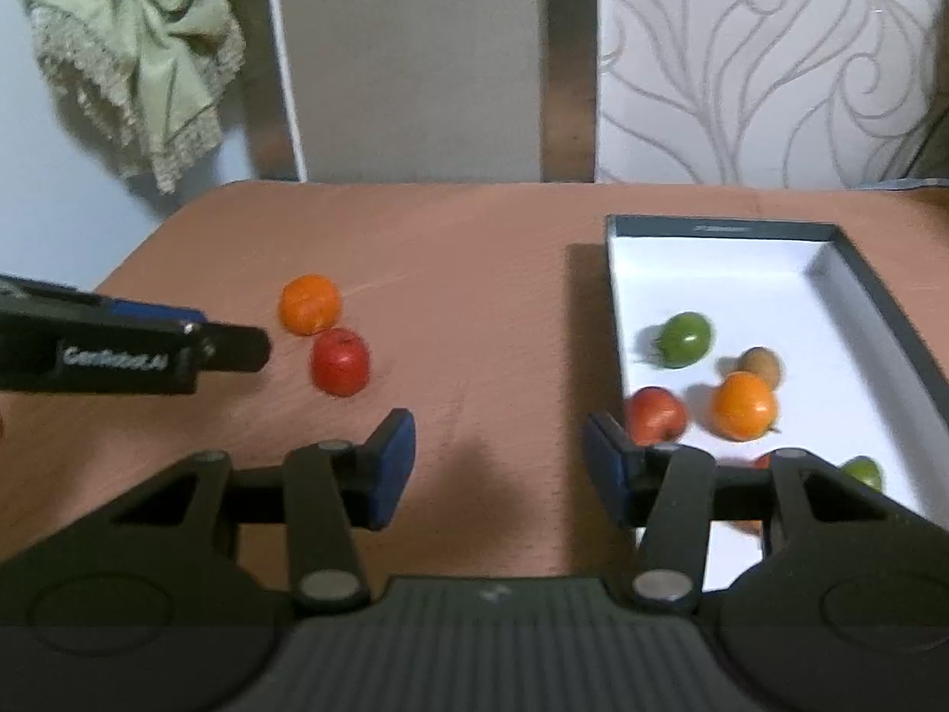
**Of the two upright gridlines in a rule-of-thirds overlay, which one, right or left, is closer to the tray at (864, 387)?**
Right

**If this photo were rotated a quarter turn clockwise, which part would the tray at (864, 387) end up in, top or bottom?**
Bottom

